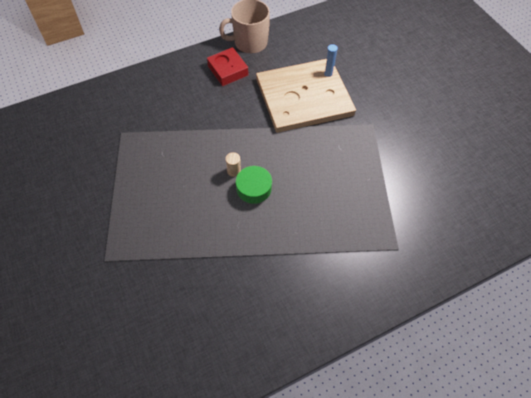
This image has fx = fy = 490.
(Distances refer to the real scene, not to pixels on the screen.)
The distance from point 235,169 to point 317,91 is 23.5 cm.
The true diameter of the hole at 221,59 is 2.9 cm.
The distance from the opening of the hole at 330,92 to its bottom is 0.6 cm.
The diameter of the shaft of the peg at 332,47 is 1.7 cm.
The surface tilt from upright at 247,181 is 90 deg.
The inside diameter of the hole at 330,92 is 1.7 cm.
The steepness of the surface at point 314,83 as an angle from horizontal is 0 deg.
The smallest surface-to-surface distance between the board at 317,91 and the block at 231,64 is 2.0 cm.
